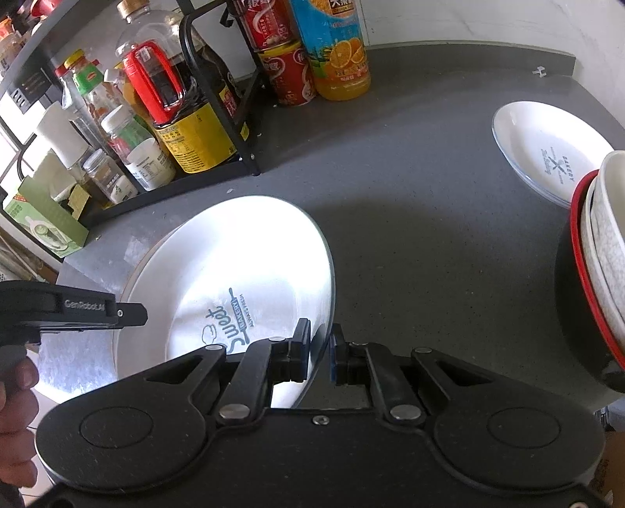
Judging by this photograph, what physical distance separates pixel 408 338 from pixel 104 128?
0.400 m

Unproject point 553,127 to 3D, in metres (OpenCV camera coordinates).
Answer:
(0.280, -0.160, 0.238)

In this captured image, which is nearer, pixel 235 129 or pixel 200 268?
pixel 200 268

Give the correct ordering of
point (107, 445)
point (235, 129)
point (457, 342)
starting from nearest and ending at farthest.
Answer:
point (107, 445), point (457, 342), point (235, 129)

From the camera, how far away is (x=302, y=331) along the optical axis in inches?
4.59

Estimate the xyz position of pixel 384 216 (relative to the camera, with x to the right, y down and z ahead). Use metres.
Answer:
(0.055, -0.038, 0.250)

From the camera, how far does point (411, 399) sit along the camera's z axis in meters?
0.061

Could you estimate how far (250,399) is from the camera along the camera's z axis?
61mm

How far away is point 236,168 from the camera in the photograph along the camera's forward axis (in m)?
0.310

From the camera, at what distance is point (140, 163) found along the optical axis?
30.5 cm

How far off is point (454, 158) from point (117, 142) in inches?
15.80

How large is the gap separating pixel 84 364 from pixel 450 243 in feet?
1.398

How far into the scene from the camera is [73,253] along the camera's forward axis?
370 mm

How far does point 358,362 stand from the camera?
9.5cm

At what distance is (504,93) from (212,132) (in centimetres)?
39.5

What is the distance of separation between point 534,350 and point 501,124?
0.227 meters

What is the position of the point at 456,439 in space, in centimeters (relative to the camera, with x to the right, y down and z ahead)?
(2.7, 3.5, 4.5)

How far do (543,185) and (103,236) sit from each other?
57.7 cm

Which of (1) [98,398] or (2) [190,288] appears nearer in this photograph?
(1) [98,398]

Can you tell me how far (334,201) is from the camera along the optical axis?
27.2 cm

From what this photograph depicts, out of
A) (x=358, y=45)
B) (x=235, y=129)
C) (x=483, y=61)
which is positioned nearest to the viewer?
(x=235, y=129)

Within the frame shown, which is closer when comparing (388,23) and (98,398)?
(98,398)

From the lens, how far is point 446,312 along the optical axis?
19.6 centimetres
